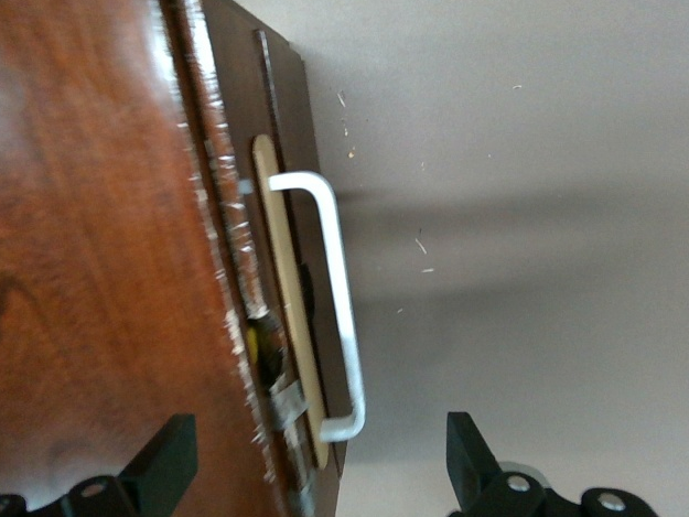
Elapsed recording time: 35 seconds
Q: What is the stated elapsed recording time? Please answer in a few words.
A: 35 seconds
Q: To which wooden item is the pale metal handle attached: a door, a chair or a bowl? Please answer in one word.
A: Door
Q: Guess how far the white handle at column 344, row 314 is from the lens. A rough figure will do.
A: Roughly 239 mm.
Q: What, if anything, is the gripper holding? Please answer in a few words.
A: Nothing; the gripper is empty.
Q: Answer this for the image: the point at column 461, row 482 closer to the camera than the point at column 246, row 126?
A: Yes.
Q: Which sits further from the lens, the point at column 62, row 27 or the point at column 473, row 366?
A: The point at column 473, row 366.
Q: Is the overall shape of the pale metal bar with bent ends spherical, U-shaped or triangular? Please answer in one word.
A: U-shaped
